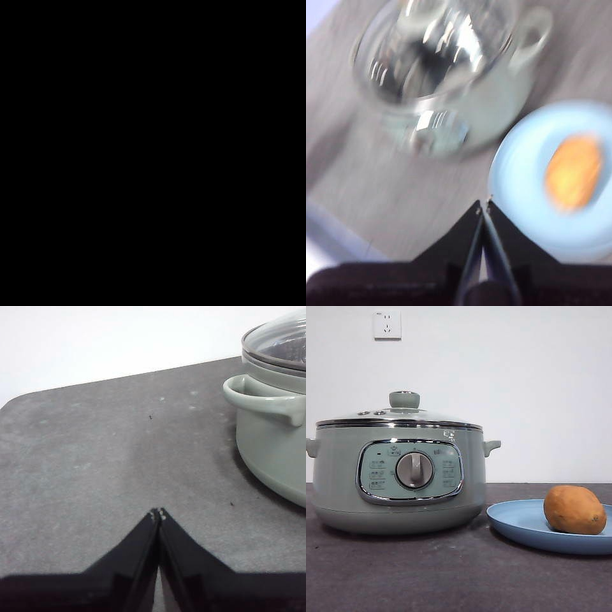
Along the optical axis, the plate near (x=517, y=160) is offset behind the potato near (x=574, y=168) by 0.091 m.
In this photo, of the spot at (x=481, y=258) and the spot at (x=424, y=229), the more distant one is the spot at (x=424, y=229).
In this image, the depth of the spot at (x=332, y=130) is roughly 0.598 m.
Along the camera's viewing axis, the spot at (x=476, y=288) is 0.067 m out.
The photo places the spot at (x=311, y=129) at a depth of 0.623 m.
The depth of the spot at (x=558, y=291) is 0.052 m.
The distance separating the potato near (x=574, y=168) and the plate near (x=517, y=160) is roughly 0.103 m.
